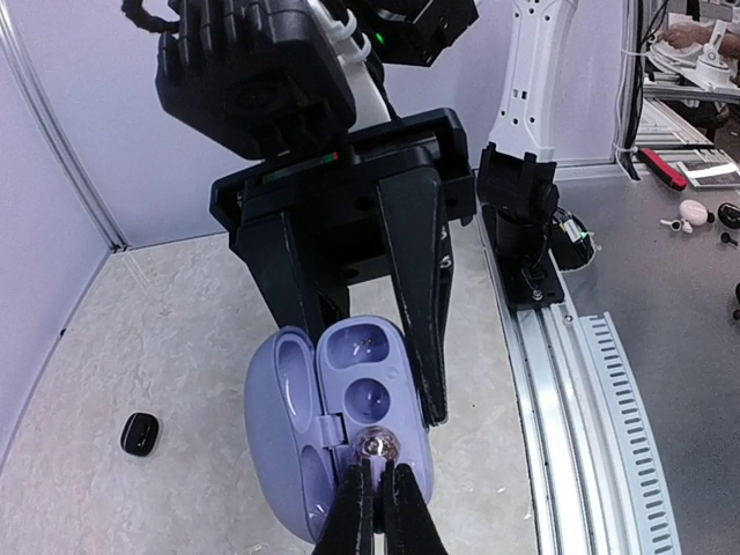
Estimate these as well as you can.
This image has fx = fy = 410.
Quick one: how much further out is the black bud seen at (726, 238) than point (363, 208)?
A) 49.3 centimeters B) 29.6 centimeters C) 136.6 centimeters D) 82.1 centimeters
B) 29.6 centimeters
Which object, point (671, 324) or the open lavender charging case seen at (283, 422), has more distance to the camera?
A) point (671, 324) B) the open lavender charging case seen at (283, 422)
A) point (671, 324)
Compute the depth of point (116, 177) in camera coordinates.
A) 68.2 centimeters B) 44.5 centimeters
A) 68.2 centimeters
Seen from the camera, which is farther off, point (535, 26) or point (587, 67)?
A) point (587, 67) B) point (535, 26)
A) point (587, 67)
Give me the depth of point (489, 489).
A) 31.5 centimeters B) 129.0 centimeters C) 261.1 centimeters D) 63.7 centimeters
A) 31.5 centimeters
